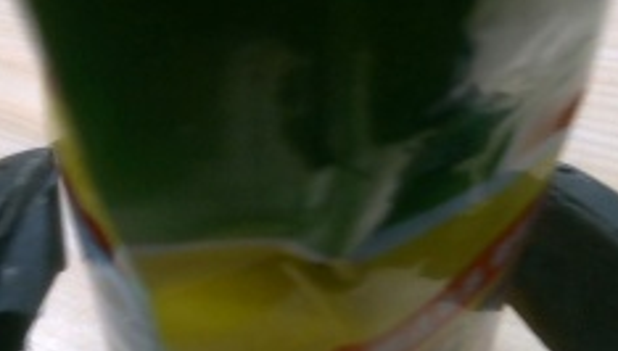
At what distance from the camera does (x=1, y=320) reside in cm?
6.8

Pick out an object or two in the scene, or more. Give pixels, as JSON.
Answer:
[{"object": "yellow pouch", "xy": [294, 220]}]

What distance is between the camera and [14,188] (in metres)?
0.08

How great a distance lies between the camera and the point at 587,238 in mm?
81

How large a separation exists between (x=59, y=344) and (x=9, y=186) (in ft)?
0.29

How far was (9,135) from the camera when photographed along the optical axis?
8.27 inches

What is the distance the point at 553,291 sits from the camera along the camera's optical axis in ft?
0.29

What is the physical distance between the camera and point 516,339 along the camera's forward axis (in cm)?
16.4

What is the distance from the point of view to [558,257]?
0.286ft

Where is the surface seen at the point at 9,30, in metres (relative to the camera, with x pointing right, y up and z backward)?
(-0.151, 0.073, -0.267)

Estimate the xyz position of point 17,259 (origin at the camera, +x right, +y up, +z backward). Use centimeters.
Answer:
(-4.0, -1.2, -7.4)

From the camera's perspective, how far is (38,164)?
3.39 inches
